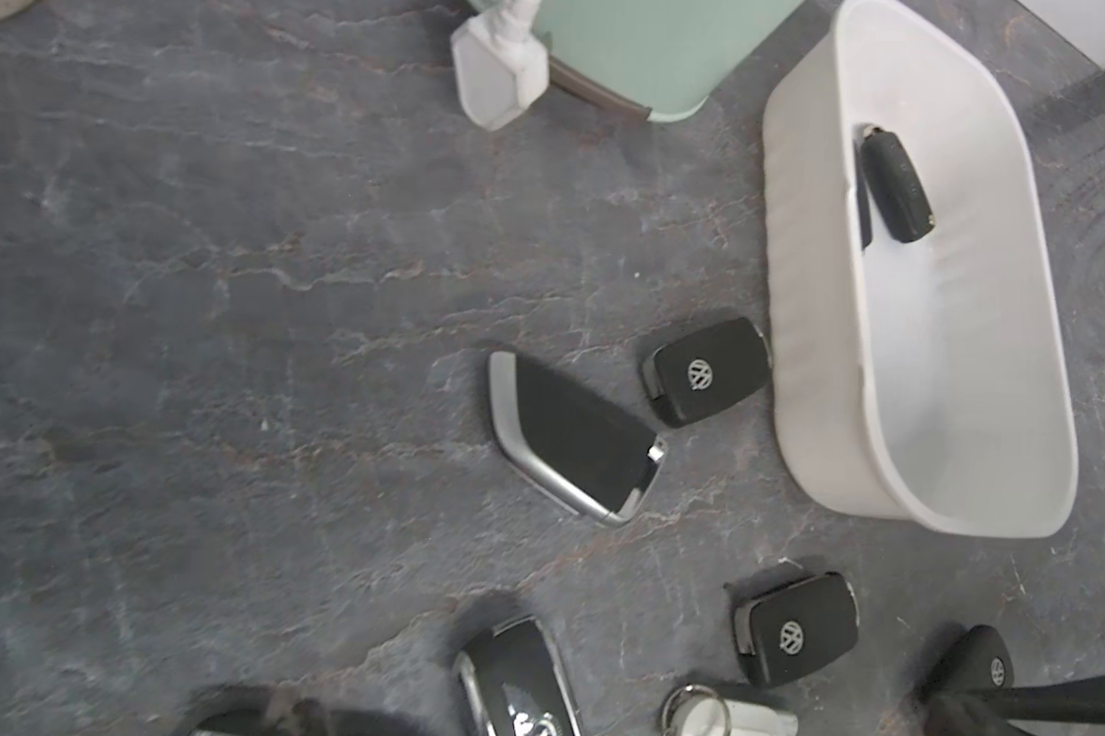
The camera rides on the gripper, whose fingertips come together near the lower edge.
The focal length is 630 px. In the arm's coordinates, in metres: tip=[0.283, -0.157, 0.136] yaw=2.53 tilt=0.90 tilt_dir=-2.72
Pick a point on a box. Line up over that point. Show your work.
Box: pixel (807, 211)
Where the gripper would land: (407, 638)
Error right in the picture: about 0.155 m
Error up in the picture: about 0.169 m
Picture right, in the arm's axes = (cos(yaw), sin(yaw)) = (cos(2.53), sin(2.53)) = (-0.819, 0.574)
Picture up, in the arm's axes = (-sin(yaw), cos(yaw)) = (-0.574, -0.819)
Move = error right * picture right + error up * picture up = 0.155 * (-0.819, 0.574) + 0.169 * (-0.574, -0.819) = (-0.224, -0.049) m
Target = tip + move = (0.283, -0.157) + (-0.224, -0.049) = (0.059, -0.206) m
Distance to move = sqrt((-0.224)^2 + (-0.049)^2) = 0.229 m
Already lined up (within 0.02 m)? 0.229 >= 0.02, so no
